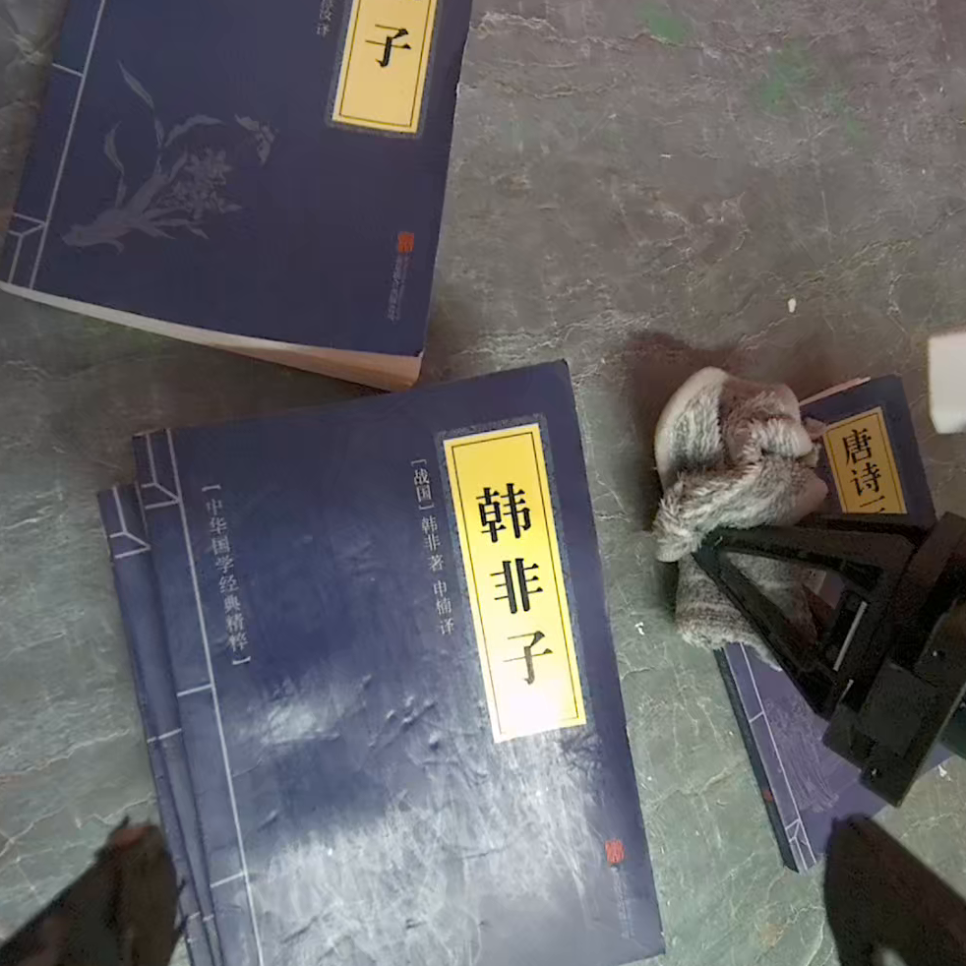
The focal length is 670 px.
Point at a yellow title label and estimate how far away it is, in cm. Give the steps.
Pixel: (499, 468)
Edges: (468, 590), (563, 574)
Size in the image = sqrt((563 - 468)**2 + (590 - 574)**2) = 96 px
Actual size ~ 2.9 cm
Depth = focal length * actual size / size in the image = 670 * 2.9 / 96 = 20.2 cm
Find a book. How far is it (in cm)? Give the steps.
Pixel: (229, 198)
Edges: (47, 85), (450, 142)
Size in the image = sqrt((450 - 47)**2 + (142 - 85)**2) = 407 px
Actual size ~ 13.0 cm
Depth = focal length * actual size / size in the image = 670 * 13.0 / 407 = 21.4 cm
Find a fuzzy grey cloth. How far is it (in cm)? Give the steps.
Pixel: (735, 452)
Edges: (659, 508), (812, 511)
Size in the image = sqrt((812 - 659)**2 + (511 - 508)**2) = 153 px
Actual size ~ 6.1 cm
Depth = focal length * actual size / size in the image = 670 * 6.1 / 153 = 26.7 cm
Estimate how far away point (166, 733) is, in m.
0.182
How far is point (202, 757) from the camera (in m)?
0.177
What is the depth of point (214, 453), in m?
0.186
